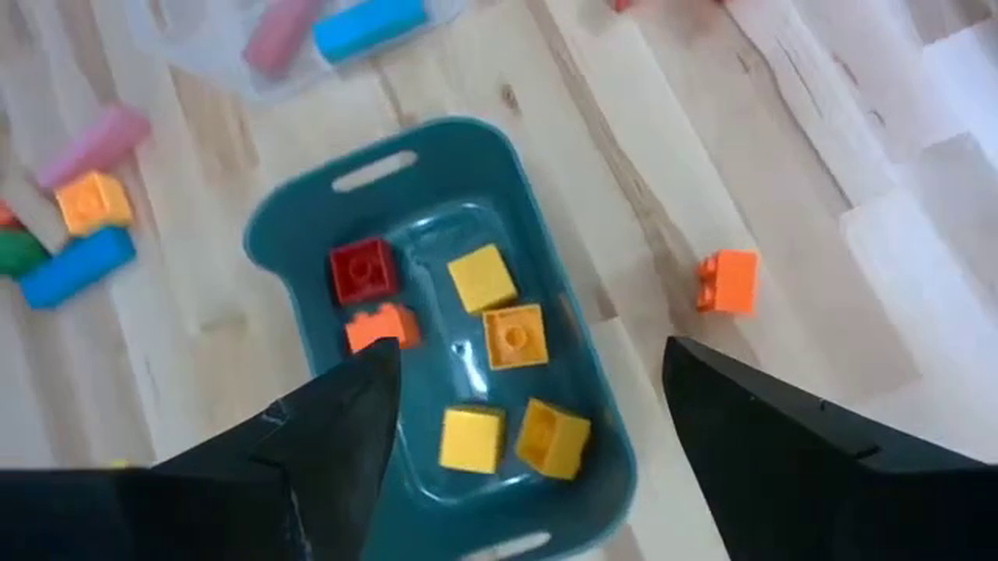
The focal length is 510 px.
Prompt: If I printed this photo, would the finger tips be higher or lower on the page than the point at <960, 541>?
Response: Higher.

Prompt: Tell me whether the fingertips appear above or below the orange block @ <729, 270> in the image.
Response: Below.

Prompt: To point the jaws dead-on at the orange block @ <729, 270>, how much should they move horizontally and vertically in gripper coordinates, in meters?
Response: 0.110m to the right, 0.033m down.

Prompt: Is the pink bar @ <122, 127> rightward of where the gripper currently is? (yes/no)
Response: No.

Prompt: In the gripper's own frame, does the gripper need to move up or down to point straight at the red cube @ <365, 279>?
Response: Down.

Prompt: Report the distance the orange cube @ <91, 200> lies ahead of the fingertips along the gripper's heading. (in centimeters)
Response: 24.0cm.

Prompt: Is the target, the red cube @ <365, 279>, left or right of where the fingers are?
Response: Left.

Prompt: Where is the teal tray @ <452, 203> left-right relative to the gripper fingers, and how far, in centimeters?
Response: 3.8cm to the left.

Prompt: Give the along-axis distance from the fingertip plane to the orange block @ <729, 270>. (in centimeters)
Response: 15.0cm.

